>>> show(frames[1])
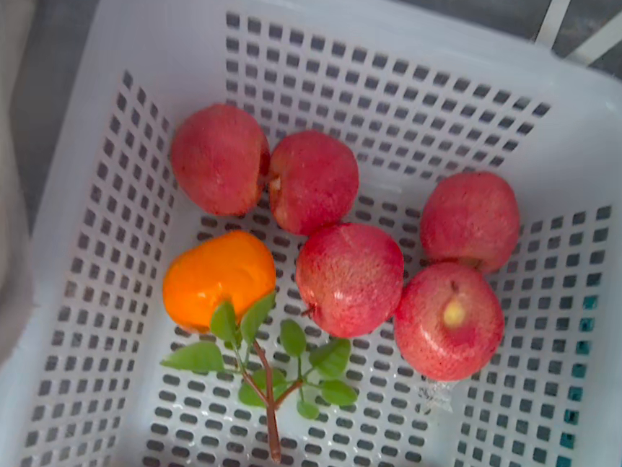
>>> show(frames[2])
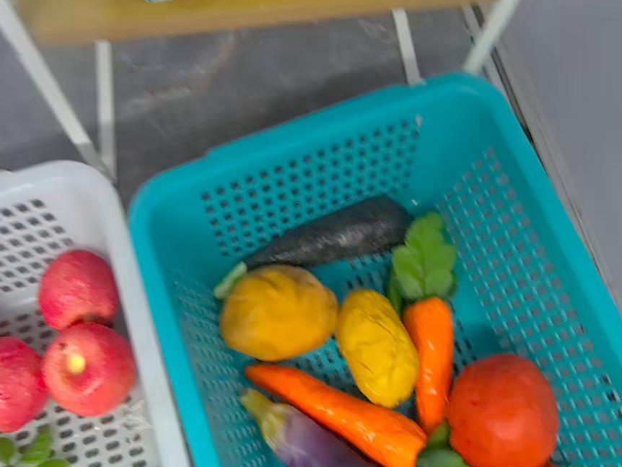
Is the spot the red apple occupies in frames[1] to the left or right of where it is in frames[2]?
right
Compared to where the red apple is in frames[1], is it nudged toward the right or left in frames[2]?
left
